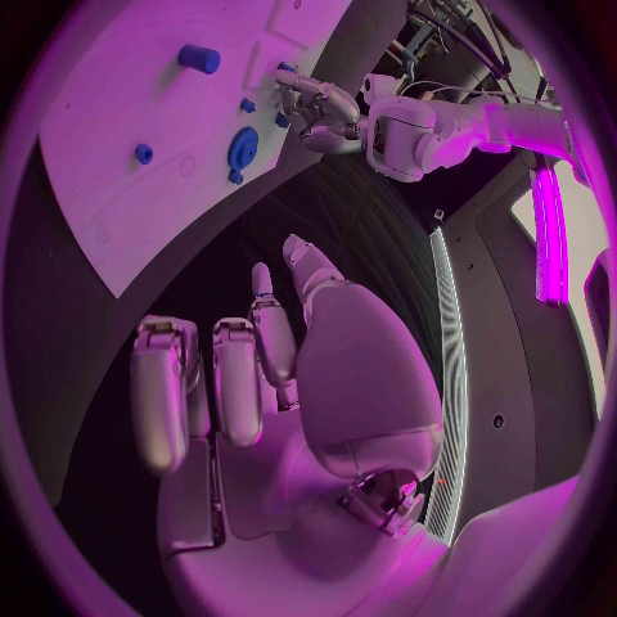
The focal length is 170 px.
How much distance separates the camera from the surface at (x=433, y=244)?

204.3 cm.

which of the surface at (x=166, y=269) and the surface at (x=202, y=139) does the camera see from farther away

The surface at (x=166, y=269).

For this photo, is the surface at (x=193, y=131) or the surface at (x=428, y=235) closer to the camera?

The surface at (x=193, y=131).

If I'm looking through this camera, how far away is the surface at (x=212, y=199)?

25.2 cm.

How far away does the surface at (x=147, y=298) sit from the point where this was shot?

22.8 cm.

